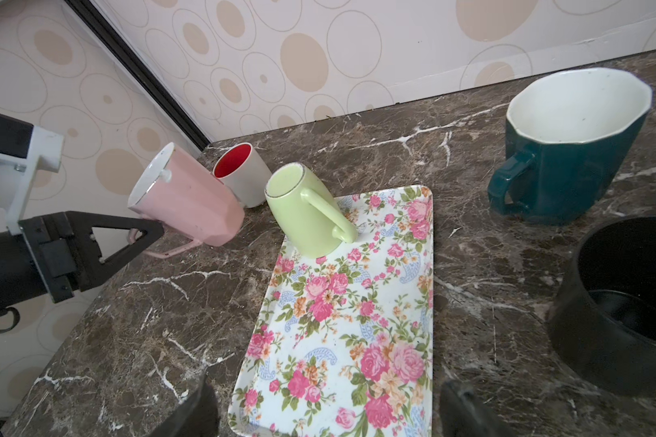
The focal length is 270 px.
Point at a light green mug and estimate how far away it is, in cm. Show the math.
Position in the image: (310, 218)
Opposite edges: (276, 170), (334, 249)
Apparent size = √((334 - 276)² + (249 - 170)²) = 98 px
Actual size ≈ 12.0 cm
Distance from the camera = focal length × actual size / apparent size = 270 × 12.0 / 98 = 33.1 cm
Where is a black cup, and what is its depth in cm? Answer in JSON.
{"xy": [635, 311], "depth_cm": 21.0}
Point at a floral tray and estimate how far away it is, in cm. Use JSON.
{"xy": [332, 397], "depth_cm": 27.4}
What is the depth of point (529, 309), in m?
0.246
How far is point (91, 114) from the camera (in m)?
0.626
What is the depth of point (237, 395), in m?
0.305
